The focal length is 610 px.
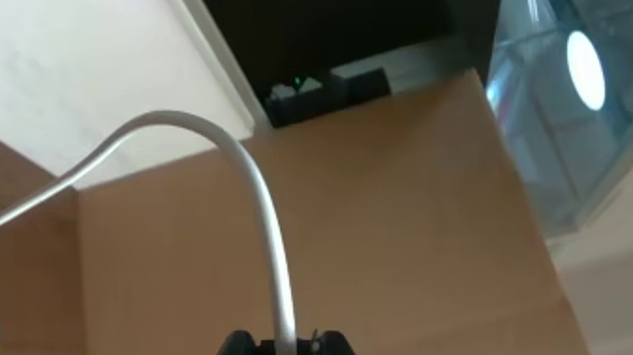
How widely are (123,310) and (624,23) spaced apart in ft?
9.079

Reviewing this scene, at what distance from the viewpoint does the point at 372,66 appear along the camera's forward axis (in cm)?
108.4

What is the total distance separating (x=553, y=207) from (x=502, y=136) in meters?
2.117

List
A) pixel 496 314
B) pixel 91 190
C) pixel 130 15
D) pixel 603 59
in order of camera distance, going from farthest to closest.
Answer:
pixel 603 59 > pixel 91 190 > pixel 496 314 > pixel 130 15

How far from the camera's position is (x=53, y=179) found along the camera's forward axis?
1060 mm

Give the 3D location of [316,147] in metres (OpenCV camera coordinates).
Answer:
(-0.001, -0.054, 1.078)

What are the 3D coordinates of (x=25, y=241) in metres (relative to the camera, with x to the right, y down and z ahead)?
(-0.447, 0.098, 0.918)

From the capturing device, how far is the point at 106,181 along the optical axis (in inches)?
44.32

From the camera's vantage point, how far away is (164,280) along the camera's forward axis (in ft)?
3.424

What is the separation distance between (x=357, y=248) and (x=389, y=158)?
6.44 inches

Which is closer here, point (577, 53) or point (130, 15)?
point (130, 15)

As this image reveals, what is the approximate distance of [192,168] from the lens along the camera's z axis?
1.108 m

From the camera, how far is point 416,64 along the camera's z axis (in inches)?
43.18

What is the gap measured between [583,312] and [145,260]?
10.089ft

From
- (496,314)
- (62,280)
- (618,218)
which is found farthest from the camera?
(618,218)

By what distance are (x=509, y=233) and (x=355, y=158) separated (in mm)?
277

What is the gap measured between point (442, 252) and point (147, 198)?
1.727ft

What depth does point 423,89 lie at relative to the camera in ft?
3.539

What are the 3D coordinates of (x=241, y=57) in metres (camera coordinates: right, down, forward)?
(-0.119, -0.190, 0.951)

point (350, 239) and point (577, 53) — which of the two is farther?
point (577, 53)

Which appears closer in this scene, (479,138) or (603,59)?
(479,138)

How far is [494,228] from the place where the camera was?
981mm

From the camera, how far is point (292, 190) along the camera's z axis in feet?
3.471
